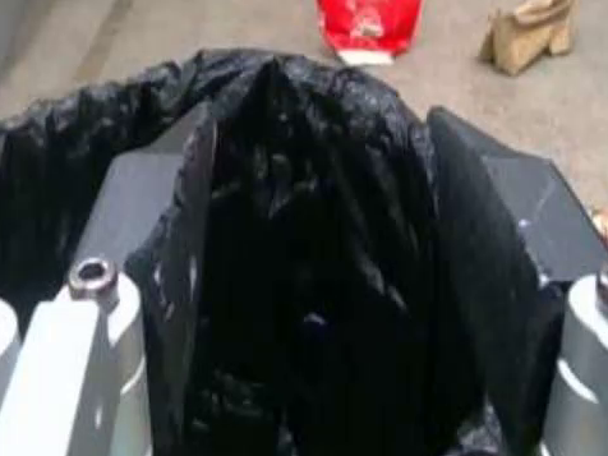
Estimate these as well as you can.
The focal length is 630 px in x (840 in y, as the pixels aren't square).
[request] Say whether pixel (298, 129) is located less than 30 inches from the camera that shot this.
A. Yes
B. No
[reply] A
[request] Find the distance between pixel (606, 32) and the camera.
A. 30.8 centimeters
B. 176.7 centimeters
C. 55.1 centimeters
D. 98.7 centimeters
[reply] D
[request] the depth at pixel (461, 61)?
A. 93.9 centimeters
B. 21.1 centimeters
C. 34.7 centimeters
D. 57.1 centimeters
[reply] A
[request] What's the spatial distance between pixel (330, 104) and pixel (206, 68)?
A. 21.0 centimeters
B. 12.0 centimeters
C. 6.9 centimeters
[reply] C
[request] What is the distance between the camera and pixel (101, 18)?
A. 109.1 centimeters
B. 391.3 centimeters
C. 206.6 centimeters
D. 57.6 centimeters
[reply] A
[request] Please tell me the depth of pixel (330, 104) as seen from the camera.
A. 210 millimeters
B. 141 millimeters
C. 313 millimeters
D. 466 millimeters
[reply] C
